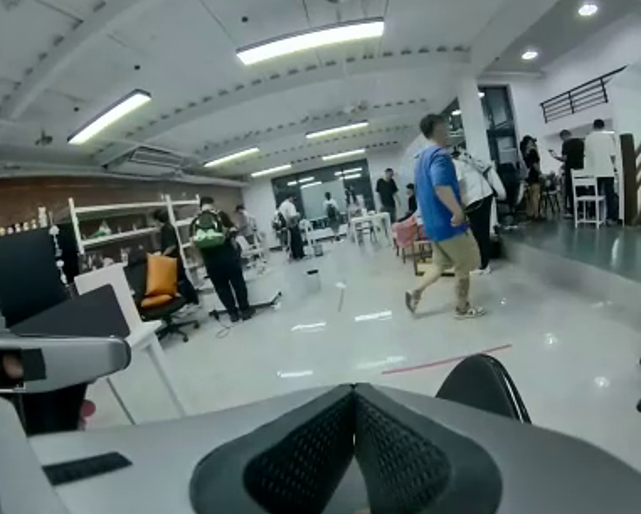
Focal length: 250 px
As for pixel (352, 332) and pixel (372, 171), the farther away is pixel (372, 171).
The distance between the lens and pixel (414, 282) is 2.94 m.
Relative to the camera, pixel (505, 287) sits at a depth of 2.14 m.
Pixel (187, 361) is at a depth of 2.25 m.
The direct distance between pixel (258, 140) and pixel (187, 361) works out to 4.12 m.
Pixel (258, 140) sits 4.77 m from the camera.
The camera is separated from pixel (204, 386) by 1.79 m.
